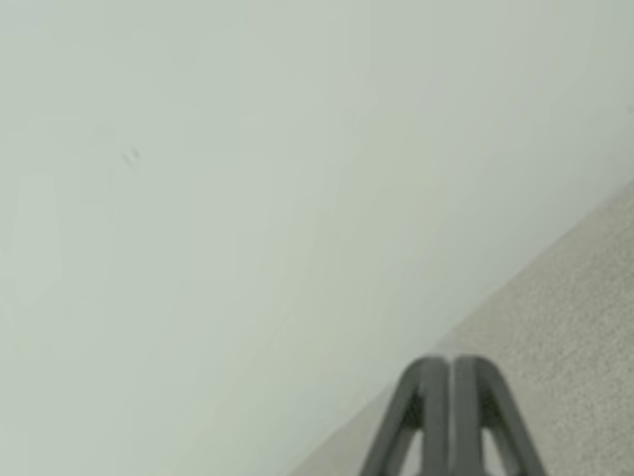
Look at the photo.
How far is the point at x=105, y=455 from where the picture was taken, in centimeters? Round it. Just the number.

95

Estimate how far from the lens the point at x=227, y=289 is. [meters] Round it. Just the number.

0.78

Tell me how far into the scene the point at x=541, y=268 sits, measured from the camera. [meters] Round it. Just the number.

0.46

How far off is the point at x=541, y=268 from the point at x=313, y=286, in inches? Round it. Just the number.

13

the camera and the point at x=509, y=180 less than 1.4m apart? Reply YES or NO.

YES

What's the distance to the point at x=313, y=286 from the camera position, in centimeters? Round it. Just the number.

76

